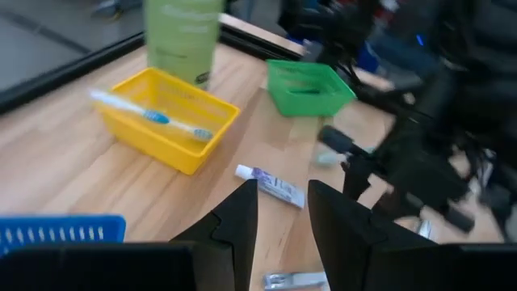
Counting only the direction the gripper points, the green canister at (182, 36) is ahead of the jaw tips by 30.6 cm.
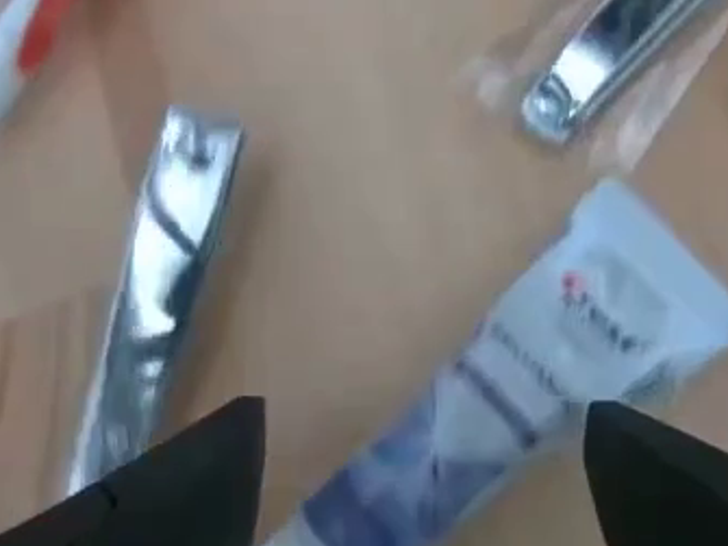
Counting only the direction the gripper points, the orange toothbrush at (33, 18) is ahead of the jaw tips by 6.5 cm.
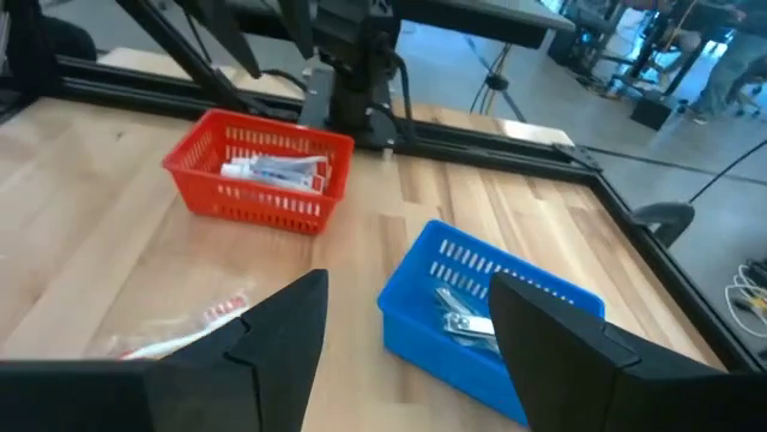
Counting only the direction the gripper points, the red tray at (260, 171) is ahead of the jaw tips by 27.9 cm.
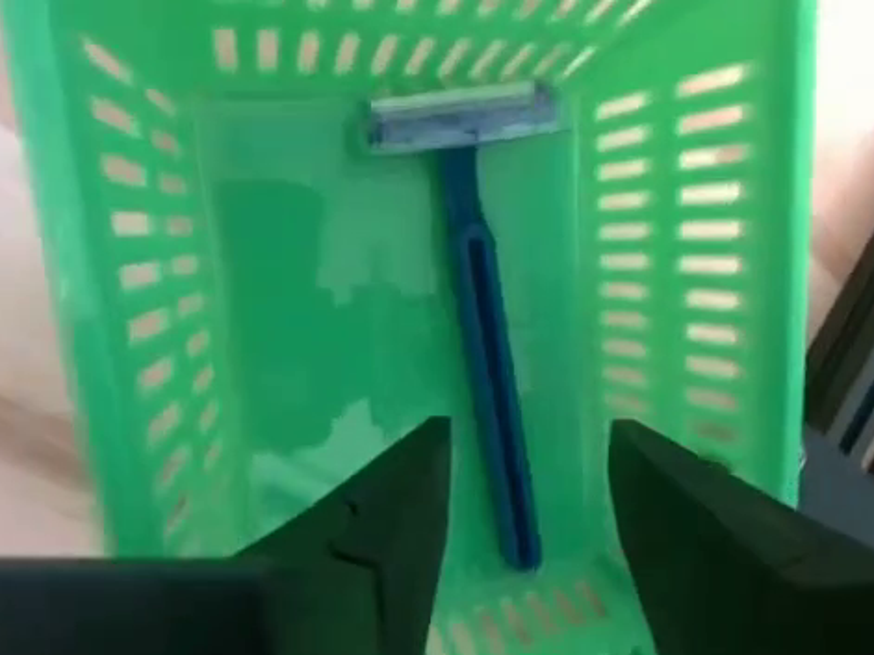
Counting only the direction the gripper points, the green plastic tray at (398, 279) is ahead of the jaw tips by 2.9 cm.
